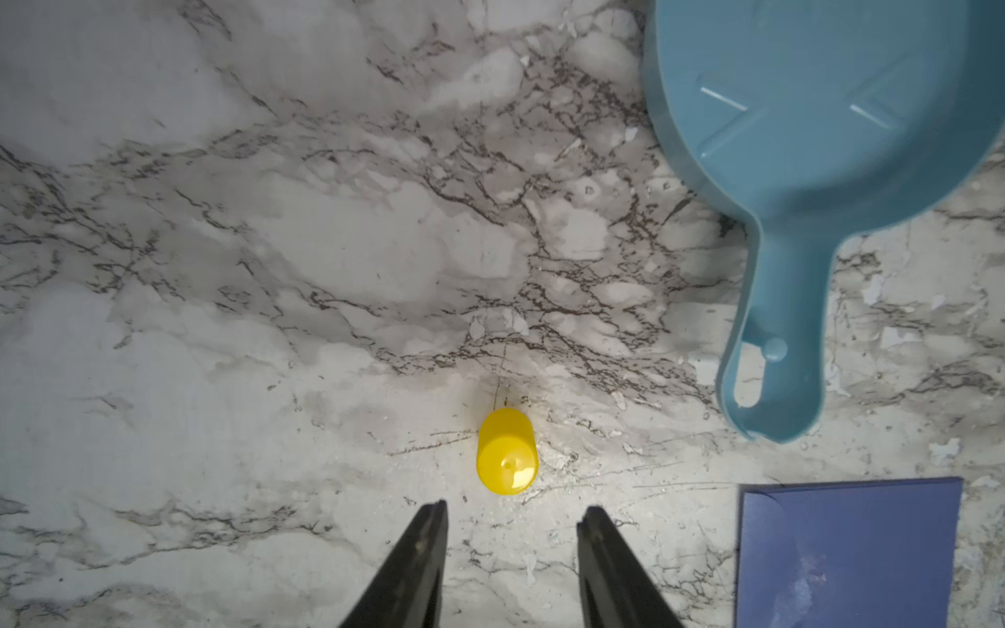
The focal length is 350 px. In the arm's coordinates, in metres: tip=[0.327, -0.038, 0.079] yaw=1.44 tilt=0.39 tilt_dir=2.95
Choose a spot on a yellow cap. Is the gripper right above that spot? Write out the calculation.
Yellow cap: at (506, 452)
Spot straight below the gripper: (504, 448)
Offset right in the picture ≈ 0.001 m
Offset up in the picture ≈ -0.002 m
Picture right, in the arm's axes = (cos(yaw), sin(yaw)) = (cos(1.44), sin(1.44)) = (0.130, 0.991)
Picture up, in the arm's axes = (-sin(yaw), cos(yaw)) = (-0.991, 0.130)
Move = offset right × picture right + offset up × picture up = 0.001 × (0.130, 0.991) + (-0.002) × (-0.991, 0.130) = (0.002, 0.001) m
Target = tip + move = (0.327, -0.038) + (0.002, 0.001) = (0.329, -0.037) m
Distance to move = √(0.002² + 0.001²) = 0.002 m
Lined up (within 0.02 m)? 0.002 < 0.02, so yes
